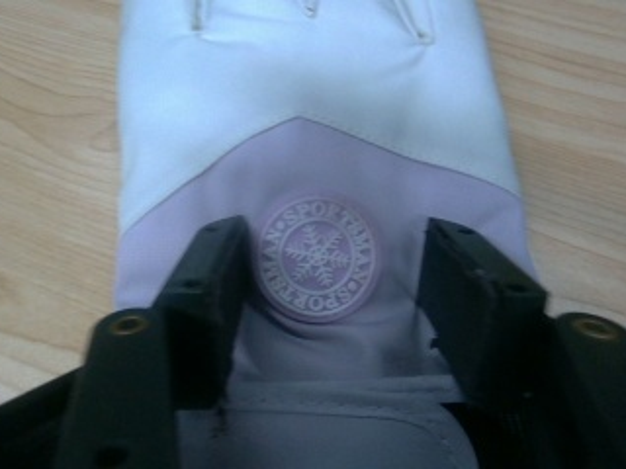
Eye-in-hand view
Prompt: Camera-to-spot at pixel x=106, y=96 range? I need it in inches. Format: JSON
Response: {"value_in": 5.9}

Prompt: Is the spot at pixel x=6, y=165 more than 3 in from where the picture was taken? Format: JSON
Response: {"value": true}

Prompt: From the spot at pixel x=106, y=96, how far is the spot at pixel x=536, y=356? I need it in inches. Format: JSON
Response: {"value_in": 6.0}

Prompt: What's the camera's distance to the spot at pixel x=536, y=356? I need it in inches. Format: JSON
Response: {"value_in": 2.7}

Prompt: What depth would a depth sensor at the camera report for the spot at pixel x=282, y=69? I need it in inches. Format: JSON
Response: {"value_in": 4.2}

Prompt: Do you think the spot at pixel x=169, y=255 or the spot at pixel x=175, y=288 is closer to the camera? Format: JSON
Response: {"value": "spot at pixel x=175, y=288"}

